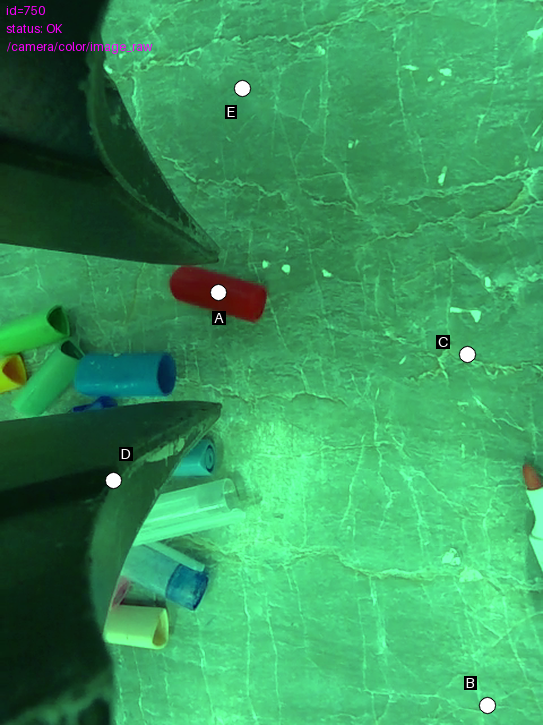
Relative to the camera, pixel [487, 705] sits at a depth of 151 millimeters.
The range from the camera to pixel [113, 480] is 73 millimeters.
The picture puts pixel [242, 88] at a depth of 162 millimeters.
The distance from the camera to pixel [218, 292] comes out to 158 millimeters.
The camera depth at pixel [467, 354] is 148 millimeters.
